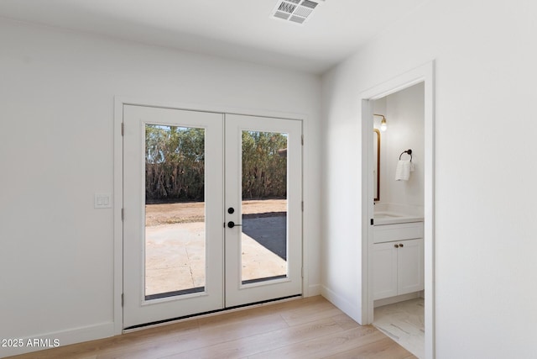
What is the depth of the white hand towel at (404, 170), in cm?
323.2
